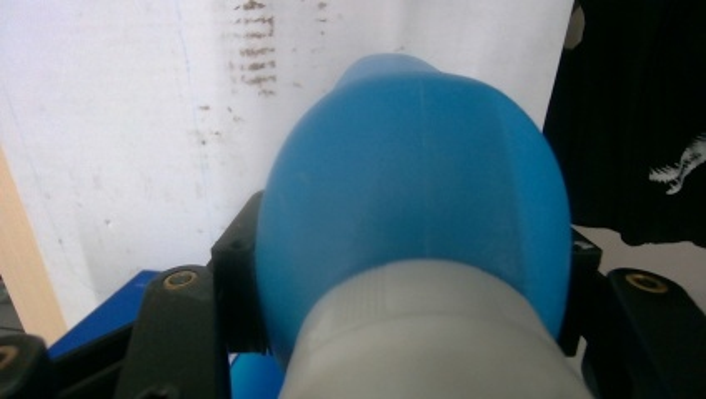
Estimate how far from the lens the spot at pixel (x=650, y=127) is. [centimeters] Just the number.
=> 36.7
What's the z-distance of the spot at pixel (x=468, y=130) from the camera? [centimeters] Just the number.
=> 7.1
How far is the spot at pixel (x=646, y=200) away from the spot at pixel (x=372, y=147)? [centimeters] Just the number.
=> 46.4
